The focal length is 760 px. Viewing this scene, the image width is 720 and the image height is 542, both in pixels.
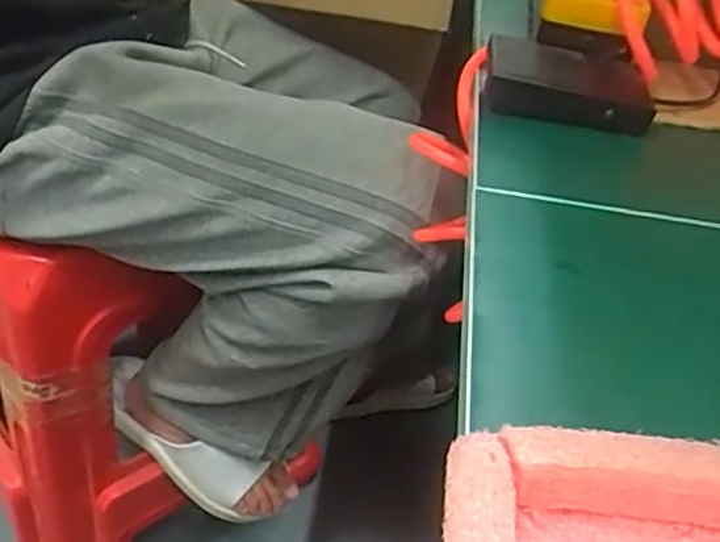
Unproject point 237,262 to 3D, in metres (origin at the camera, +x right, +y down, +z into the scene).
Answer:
(-0.101, -0.007, 0.625)

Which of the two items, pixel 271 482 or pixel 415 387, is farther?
pixel 415 387

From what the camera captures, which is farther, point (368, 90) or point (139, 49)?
point (368, 90)

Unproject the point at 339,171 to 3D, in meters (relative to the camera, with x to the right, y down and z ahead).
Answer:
(-0.016, -0.076, 0.579)

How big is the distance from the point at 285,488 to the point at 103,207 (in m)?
0.443

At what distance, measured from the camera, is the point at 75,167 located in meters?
0.610

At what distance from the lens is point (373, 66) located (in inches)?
37.40

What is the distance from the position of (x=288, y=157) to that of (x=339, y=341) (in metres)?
0.169

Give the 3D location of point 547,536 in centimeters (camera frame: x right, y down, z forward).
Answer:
(5.6, 7.9, 22.6)

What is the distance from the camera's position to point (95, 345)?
758 millimetres

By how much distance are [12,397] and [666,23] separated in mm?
688

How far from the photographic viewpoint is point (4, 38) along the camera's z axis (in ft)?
1.967

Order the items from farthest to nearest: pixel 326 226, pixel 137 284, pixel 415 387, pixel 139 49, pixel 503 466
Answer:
1. pixel 415 387
2. pixel 137 284
3. pixel 139 49
4. pixel 326 226
5. pixel 503 466

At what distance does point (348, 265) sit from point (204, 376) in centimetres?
27.6

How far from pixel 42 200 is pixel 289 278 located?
21.6 centimetres

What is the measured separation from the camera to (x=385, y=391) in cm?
122.1

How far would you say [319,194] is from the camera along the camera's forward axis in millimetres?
581

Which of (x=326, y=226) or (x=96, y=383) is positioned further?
(x=96, y=383)

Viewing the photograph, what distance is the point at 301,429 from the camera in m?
0.828

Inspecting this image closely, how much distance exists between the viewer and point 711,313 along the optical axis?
45.5cm

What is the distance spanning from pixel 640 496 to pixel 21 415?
0.708 metres

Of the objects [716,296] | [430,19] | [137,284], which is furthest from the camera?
[430,19]

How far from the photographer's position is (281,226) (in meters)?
0.591
